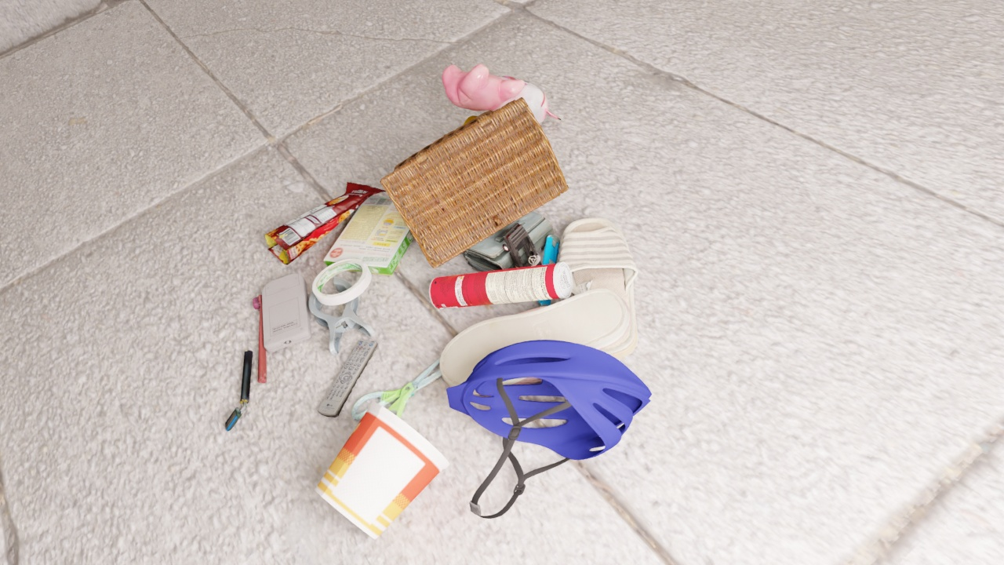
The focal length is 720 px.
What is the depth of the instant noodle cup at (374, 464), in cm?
87.4
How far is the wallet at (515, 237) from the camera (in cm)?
115.4
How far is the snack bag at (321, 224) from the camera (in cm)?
128.2
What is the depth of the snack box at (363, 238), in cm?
125.3
